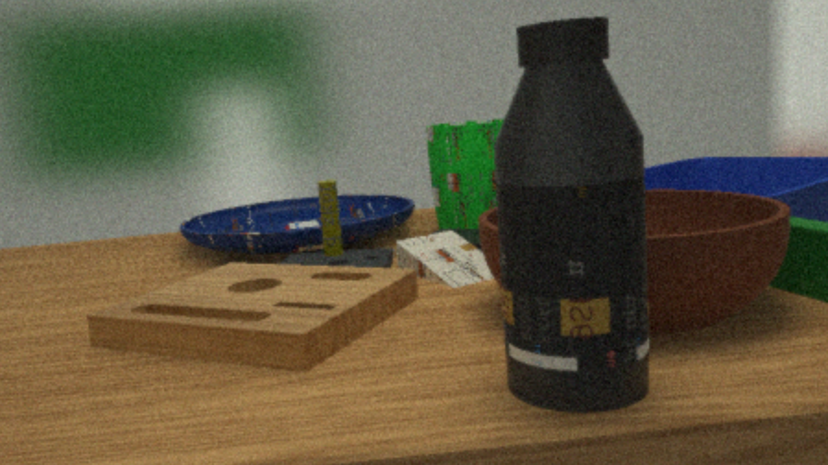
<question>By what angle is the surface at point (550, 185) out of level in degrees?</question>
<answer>89</answer>
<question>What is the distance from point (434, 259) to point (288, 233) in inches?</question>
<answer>5</answer>
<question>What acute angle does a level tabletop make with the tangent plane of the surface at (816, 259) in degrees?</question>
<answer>90</answer>
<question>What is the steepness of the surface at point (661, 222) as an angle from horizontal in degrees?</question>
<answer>78</answer>
